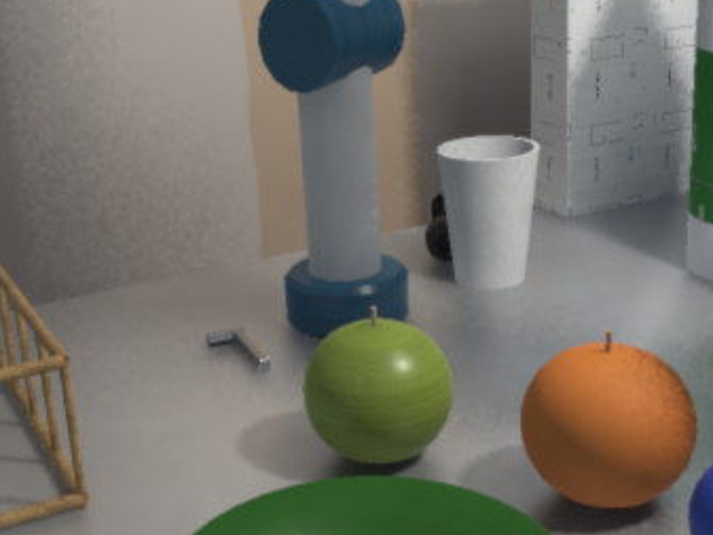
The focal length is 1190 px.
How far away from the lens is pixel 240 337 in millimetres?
754

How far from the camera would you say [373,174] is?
0.755m

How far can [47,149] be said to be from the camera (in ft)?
3.404

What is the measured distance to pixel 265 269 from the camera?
0.898 m

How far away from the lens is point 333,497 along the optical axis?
21.42 inches

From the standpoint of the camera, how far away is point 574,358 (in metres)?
0.550

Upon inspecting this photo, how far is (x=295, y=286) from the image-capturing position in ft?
2.515

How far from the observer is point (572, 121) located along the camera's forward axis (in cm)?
95.4

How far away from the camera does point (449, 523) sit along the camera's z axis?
0.528m
